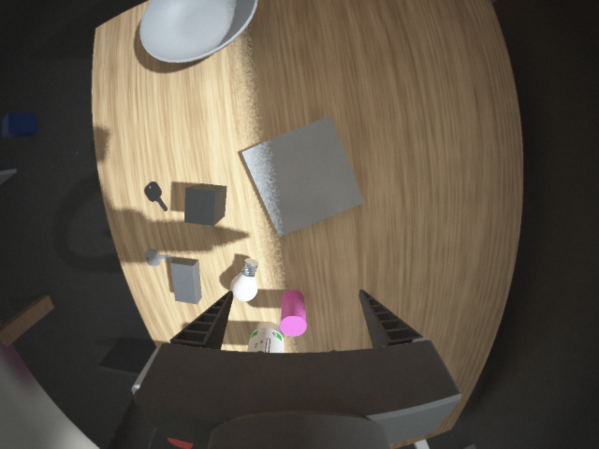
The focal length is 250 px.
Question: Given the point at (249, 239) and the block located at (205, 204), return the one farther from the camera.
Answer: The point at (249, 239), by depth.

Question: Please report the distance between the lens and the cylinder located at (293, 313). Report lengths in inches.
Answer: It's about 10.2 in away.

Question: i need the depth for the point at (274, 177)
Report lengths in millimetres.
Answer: 265 mm from the camera.

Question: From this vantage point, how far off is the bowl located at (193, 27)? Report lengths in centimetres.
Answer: About 21.8 cm.

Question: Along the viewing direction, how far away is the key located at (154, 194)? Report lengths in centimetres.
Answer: It's about 27.2 cm away.

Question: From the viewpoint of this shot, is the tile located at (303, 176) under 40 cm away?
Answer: Yes

